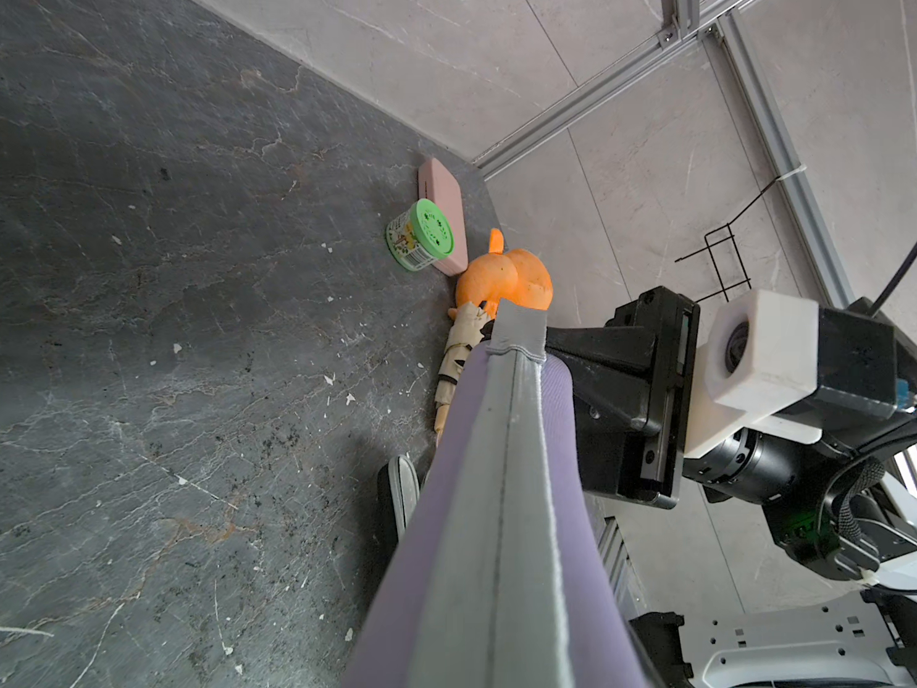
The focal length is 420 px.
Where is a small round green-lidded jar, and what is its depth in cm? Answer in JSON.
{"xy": [420, 240], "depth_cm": 47.0}
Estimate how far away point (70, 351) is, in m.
0.220
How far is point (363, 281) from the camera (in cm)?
43.3
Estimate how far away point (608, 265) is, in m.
0.811
